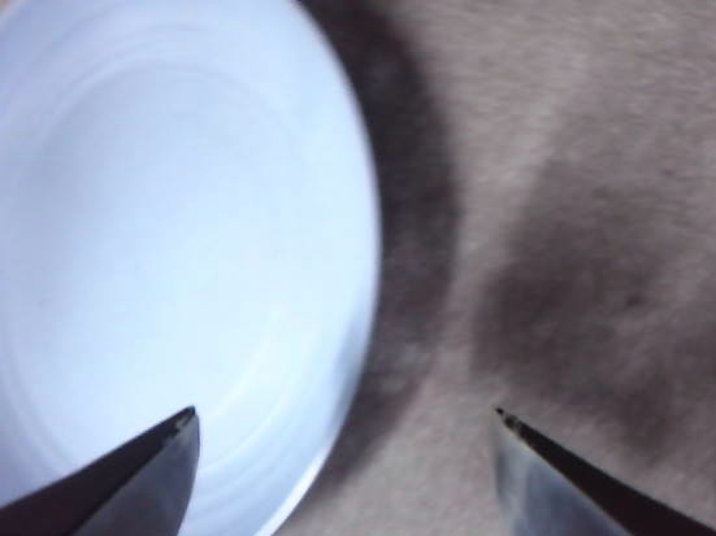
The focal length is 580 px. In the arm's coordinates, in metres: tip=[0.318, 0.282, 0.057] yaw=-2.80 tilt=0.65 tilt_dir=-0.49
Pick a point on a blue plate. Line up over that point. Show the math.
Blue plate: at (124, 260)
Going straight down, the gripper lands at: (424, 431)
Gap right in the image ~ -0.108 m
Gap up in the image ~ 0.053 m
Image right, in the arm's axes = (cos(yaw), sin(yaw)) = (cos(-2.80), sin(-2.80)) = (-0.942, -0.335)
Image up, in the arm's axes = (-sin(yaw), cos(yaw)) = (0.335, -0.942)
Move = gap right * image right + gap up * image up = -0.108 * (-0.942, -0.335) + 0.053 * (0.335, -0.942) = (0.119, -0.014) m
New position = tip + move = (0.318, 0.282) + (0.119, -0.014) = (0.437, 0.268) m
Distance to move = sqrt(0.119**2 + (-0.014)**2) = 0.120 m
Lined up before moving (within 0.02 m)? 0.120 >= 0.02, so no
